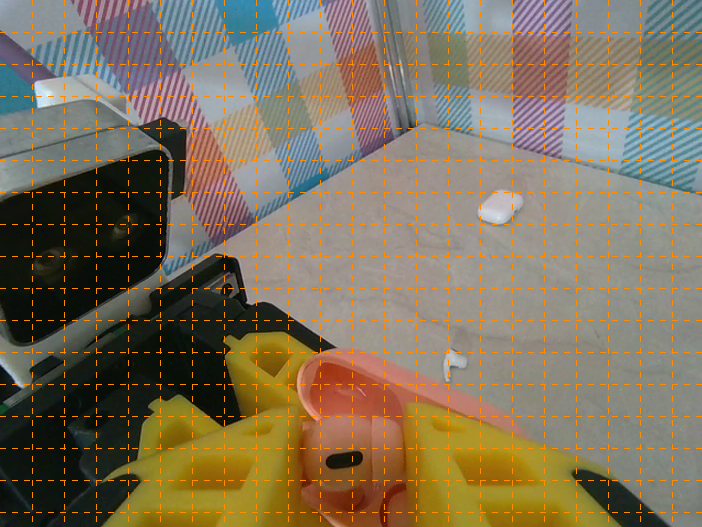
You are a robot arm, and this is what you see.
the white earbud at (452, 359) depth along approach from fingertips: 26.9 cm.
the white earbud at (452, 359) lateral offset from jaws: Right: 10.1 cm.
